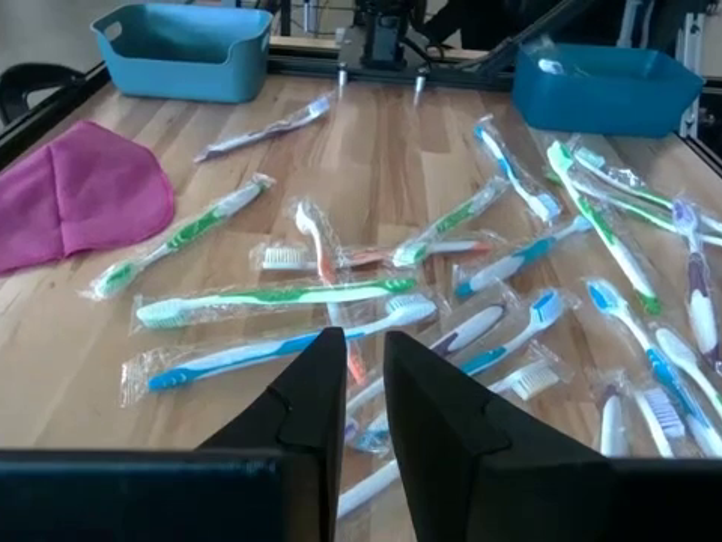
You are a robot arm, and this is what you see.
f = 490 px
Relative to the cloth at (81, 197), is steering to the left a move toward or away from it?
Toward
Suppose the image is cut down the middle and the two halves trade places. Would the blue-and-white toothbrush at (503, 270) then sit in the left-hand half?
Yes
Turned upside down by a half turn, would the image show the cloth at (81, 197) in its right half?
Yes
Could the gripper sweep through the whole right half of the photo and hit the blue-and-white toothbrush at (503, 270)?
Yes
